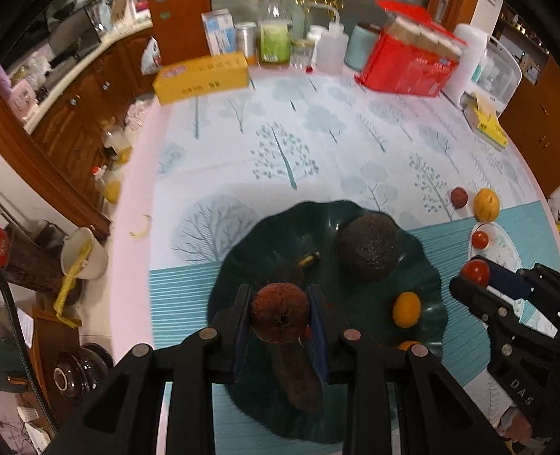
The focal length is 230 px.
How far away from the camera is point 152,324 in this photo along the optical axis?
0.623 feet

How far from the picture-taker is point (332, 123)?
331 mm

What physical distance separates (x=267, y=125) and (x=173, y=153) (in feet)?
0.479

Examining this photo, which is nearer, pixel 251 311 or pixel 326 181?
pixel 251 311

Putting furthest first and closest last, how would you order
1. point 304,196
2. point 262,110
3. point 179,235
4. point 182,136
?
1. point 262,110
2. point 182,136
3. point 304,196
4. point 179,235

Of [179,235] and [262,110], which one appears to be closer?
[179,235]

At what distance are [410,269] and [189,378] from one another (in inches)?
9.24

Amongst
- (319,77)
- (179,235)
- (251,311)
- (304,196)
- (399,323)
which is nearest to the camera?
(251,311)

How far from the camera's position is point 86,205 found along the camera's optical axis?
811 millimetres

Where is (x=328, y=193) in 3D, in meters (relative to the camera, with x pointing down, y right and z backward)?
(-0.041, 0.059, -0.267)

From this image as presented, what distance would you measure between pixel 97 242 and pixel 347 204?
3.858 feet

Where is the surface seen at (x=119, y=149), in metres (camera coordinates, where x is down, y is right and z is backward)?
(-0.511, -1.028, -1.122)

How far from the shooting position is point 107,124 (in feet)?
3.248

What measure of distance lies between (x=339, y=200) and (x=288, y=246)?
0.072m

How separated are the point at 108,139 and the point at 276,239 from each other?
1456 mm

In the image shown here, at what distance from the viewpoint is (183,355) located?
61 millimetres

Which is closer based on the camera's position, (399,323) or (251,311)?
(251,311)

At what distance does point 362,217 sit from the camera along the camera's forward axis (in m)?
0.196

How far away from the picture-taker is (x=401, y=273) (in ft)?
0.711

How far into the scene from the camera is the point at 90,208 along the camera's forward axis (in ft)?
2.768

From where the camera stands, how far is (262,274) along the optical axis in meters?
0.207

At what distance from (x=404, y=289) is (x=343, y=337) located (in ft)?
0.586

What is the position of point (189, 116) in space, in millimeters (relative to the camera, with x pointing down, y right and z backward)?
(-190, -153, -330)
